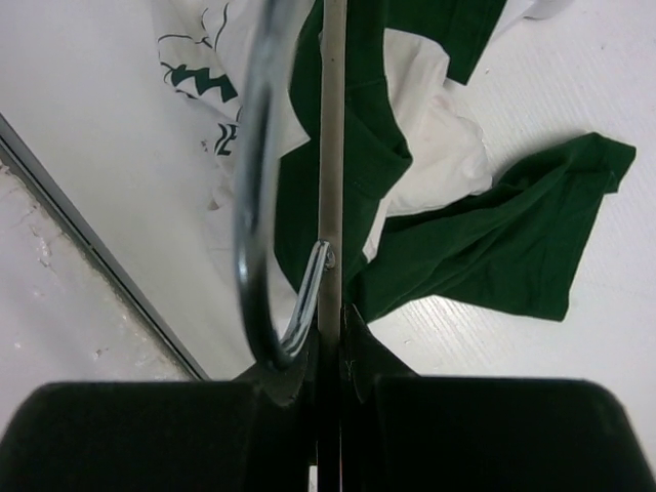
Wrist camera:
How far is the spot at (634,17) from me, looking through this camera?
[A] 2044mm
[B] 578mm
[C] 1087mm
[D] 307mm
[D]
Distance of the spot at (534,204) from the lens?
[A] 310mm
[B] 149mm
[A]
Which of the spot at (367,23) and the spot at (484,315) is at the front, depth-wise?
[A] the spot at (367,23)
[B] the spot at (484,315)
[A]
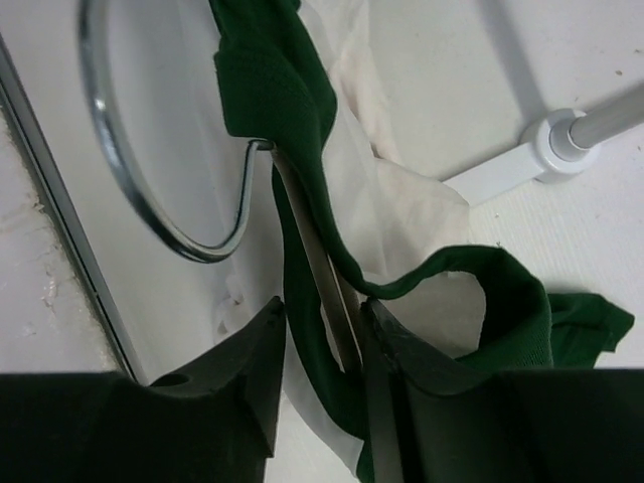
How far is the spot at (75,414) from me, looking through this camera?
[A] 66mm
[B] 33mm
[B]
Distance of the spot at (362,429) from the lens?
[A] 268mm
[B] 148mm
[B]
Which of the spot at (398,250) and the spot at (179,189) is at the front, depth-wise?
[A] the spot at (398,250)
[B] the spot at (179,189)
[A]
